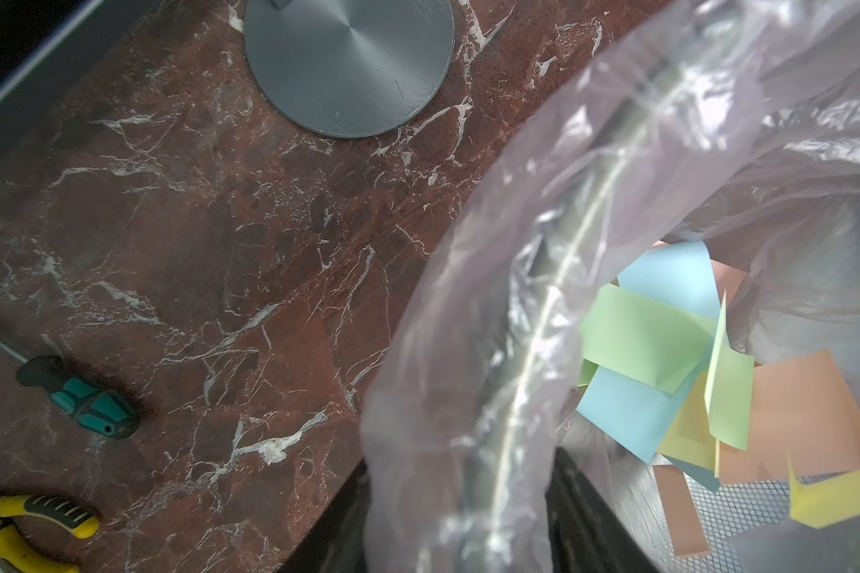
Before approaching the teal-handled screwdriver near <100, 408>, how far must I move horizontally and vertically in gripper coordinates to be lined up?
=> left 302mm / down 133mm
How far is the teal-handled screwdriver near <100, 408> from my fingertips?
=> 357mm
